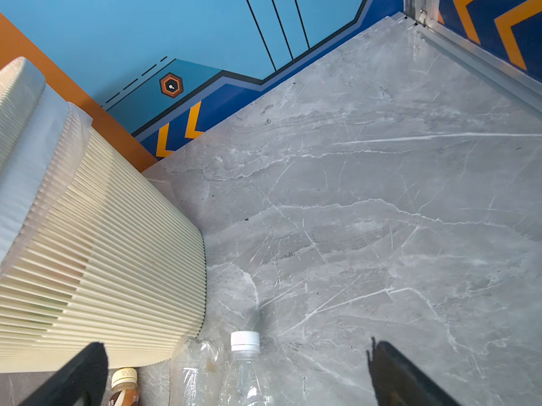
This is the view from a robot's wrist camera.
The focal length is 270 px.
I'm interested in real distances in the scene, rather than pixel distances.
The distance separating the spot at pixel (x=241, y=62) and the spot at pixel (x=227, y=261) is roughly 13.9 inches.
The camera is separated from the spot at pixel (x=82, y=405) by 2.9 inches.
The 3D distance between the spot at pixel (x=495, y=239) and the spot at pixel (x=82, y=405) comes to 13.9 inches.
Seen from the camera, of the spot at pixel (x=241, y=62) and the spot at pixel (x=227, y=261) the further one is the spot at pixel (x=241, y=62).
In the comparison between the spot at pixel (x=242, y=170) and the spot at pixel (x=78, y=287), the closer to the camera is the spot at pixel (x=78, y=287).
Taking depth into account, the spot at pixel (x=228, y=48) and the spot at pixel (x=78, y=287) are 17.4 inches apart.
